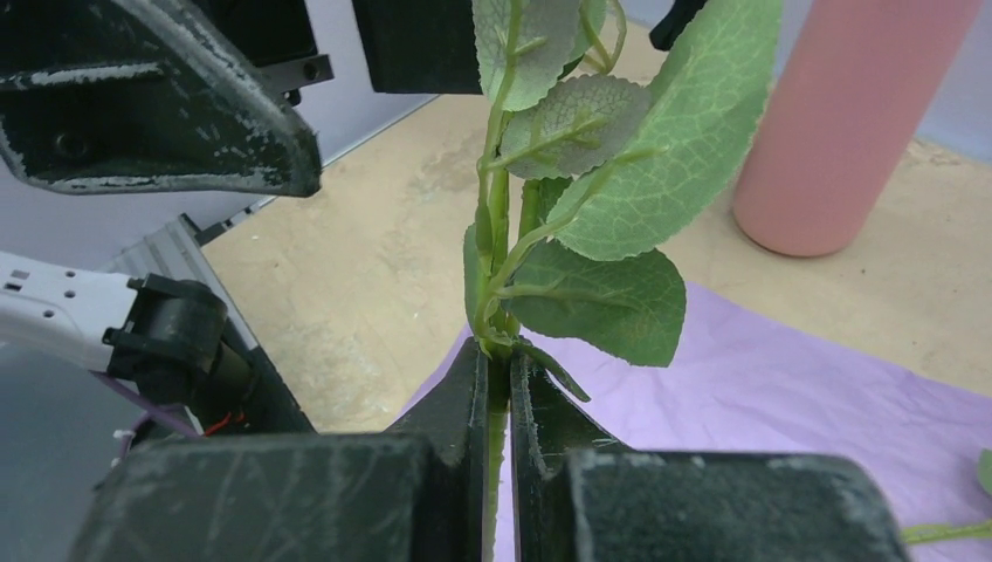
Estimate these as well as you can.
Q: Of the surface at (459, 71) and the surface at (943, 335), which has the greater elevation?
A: the surface at (459, 71)
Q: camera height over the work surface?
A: 435 mm
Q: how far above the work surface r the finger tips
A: 300 mm
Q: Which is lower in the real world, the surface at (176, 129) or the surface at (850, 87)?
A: the surface at (850, 87)
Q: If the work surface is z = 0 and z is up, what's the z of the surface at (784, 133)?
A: 132 mm
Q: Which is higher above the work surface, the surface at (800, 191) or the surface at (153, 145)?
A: the surface at (153, 145)
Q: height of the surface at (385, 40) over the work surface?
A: 348 mm
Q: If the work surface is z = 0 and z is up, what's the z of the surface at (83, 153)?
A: 370 mm
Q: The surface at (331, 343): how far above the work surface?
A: 0 mm
